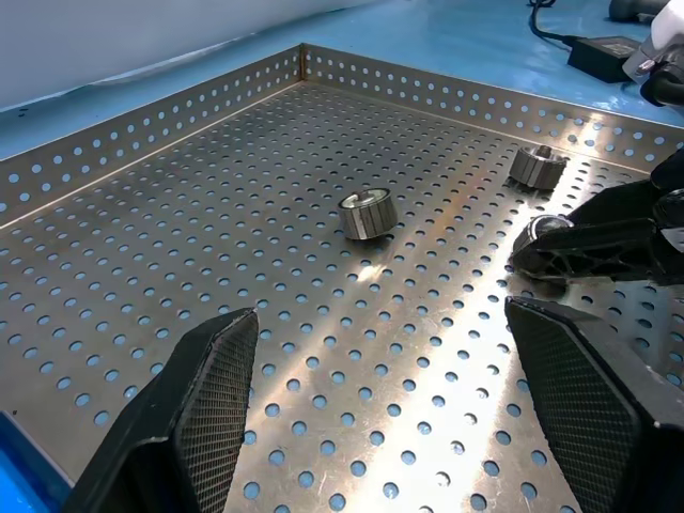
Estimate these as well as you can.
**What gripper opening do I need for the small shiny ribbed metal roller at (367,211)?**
3.3 cm

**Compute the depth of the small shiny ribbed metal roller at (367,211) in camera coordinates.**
25.3 cm

